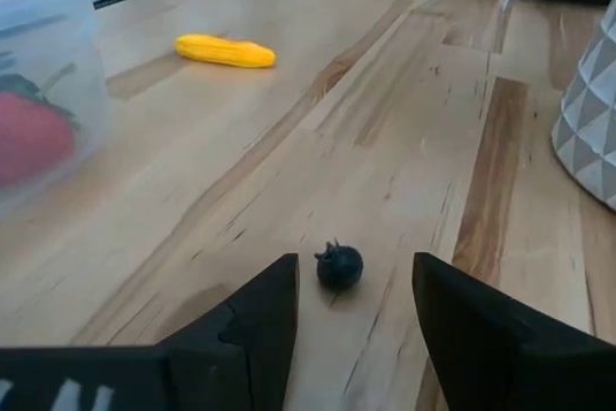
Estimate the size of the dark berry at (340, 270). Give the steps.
Actual span ≈ 1.5 cm
Edge pixels: (331, 243), (347, 289)
Span in pixels = √((347 - 331)² + (289 - 243)²) = 49 px
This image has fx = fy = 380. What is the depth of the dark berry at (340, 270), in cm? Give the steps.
Distance = focal length × actual span / span in pixels = 380 × 1.5 / 49 = 11.6 cm
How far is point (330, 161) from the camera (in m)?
0.170
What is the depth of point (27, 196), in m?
0.145
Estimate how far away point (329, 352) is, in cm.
10.6
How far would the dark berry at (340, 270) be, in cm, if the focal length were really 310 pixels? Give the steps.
Distance = focal length × actual span / span in pixels = 310 × 1.5 / 49 = 9.5 cm
